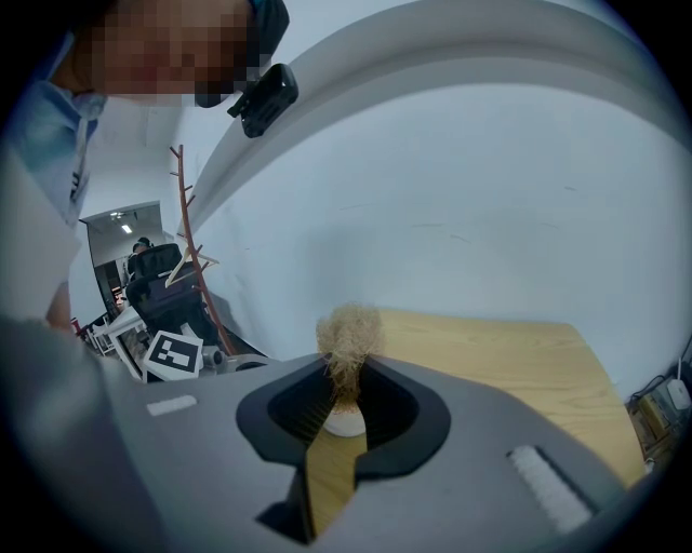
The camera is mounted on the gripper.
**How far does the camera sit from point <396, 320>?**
42.8 cm

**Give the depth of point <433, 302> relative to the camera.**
42.0 cm

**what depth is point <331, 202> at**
48.1 cm

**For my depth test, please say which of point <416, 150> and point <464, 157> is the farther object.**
point <416, 150>

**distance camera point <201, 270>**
75.8 cm

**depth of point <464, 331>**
33.6 cm

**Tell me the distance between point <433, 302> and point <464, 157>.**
37.3 cm

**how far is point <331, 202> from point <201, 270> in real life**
86.5 cm

